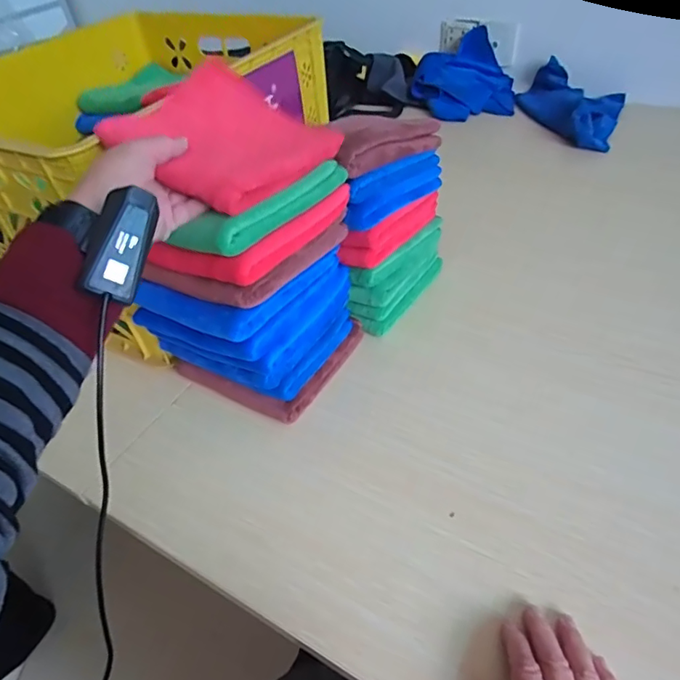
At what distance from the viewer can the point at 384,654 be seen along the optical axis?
15.43 inches

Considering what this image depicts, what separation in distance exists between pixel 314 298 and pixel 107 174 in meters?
0.242

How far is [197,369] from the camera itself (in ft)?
1.945

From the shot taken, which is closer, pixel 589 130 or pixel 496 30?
pixel 589 130

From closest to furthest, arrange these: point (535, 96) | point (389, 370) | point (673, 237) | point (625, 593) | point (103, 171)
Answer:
point (103, 171) < point (625, 593) < point (389, 370) < point (673, 237) < point (535, 96)

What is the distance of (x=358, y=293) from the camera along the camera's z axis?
1.973 feet

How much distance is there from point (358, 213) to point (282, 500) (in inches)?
11.96

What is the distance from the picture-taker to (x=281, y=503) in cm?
48.9

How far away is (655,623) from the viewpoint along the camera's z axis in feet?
1.276

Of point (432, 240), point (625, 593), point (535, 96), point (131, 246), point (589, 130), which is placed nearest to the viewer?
point (131, 246)

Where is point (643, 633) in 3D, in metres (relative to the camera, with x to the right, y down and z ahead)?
(0.231, 0.224, 0.384)

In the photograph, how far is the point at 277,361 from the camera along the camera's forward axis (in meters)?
0.511

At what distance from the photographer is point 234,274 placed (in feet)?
1.386

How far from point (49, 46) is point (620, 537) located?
1.006 meters

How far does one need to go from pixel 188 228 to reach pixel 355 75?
1.046 meters

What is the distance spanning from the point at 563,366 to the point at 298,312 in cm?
28.5

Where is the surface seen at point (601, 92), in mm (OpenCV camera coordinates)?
(603, -571, 1166)

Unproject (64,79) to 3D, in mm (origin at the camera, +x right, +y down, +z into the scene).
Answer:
(-448, -423, 820)

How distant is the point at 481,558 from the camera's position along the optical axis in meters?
0.433

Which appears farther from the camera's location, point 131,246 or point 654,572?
point 654,572

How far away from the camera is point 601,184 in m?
0.922

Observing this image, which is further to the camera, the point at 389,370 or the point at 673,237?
the point at 673,237

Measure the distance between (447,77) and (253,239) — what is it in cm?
94.5
